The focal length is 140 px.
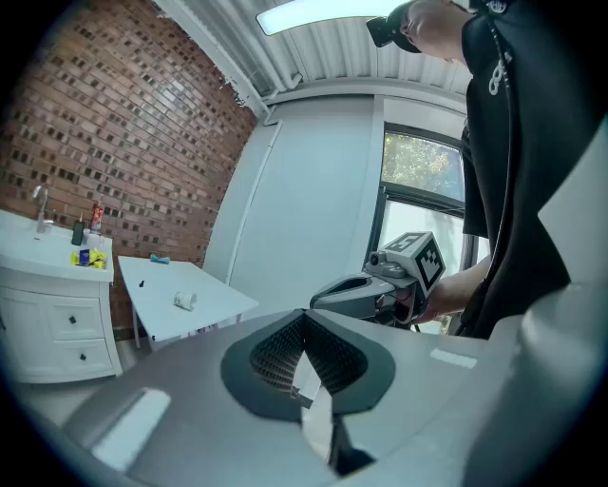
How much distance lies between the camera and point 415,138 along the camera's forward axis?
39.64 inches

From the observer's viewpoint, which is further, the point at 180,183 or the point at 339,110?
the point at 339,110

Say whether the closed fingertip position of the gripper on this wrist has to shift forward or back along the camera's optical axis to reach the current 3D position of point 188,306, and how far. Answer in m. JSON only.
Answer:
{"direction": "forward", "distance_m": 0.344}

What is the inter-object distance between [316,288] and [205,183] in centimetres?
128.5

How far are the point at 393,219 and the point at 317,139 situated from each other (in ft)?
3.005

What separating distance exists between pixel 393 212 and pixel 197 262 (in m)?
1.806

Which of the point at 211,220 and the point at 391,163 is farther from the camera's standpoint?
the point at 211,220

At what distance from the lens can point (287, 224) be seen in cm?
102.2

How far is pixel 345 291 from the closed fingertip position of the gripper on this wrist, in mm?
76

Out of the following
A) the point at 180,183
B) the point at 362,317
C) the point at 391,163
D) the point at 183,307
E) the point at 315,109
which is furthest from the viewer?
the point at 315,109

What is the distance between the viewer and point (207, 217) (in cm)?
120.2

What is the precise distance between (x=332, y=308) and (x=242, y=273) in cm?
106.8

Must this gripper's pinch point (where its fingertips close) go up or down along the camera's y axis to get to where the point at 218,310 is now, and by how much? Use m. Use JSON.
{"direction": "down", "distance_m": 0.268}

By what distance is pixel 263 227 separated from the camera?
108.2 centimetres

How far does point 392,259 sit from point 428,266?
5.0 cm

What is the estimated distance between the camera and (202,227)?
117.6 cm

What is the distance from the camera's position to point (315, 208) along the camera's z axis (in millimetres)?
974

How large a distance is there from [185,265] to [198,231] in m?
0.355

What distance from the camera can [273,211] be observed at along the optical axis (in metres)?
1.079

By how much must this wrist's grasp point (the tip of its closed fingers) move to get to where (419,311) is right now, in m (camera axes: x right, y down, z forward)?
(0.147, 0.041, 0.041)

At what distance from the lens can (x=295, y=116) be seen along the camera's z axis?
1214 mm

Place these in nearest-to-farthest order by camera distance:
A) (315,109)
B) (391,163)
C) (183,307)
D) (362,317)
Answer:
(362,317)
(183,307)
(391,163)
(315,109)

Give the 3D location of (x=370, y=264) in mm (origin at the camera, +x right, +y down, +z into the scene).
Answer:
(106, 38, 217)

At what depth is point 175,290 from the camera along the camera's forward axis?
54.5 cm

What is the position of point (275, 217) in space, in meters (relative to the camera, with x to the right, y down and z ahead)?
(-0.213, -0.183, 1.062)

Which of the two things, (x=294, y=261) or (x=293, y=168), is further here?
(x=293, y=168)

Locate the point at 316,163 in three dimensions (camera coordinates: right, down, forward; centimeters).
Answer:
(9.9, -61.1, 103.4)
